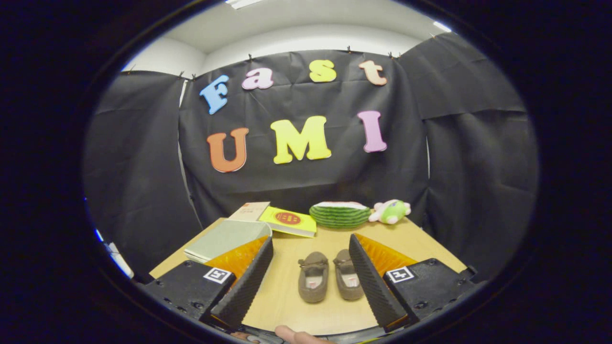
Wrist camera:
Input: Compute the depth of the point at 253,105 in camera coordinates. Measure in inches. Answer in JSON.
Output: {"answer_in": 36.9}
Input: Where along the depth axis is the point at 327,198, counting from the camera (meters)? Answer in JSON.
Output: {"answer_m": 0.959}
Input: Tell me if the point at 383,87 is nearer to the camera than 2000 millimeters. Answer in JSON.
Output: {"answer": true}
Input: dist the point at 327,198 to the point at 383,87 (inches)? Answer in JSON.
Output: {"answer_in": 37.6}
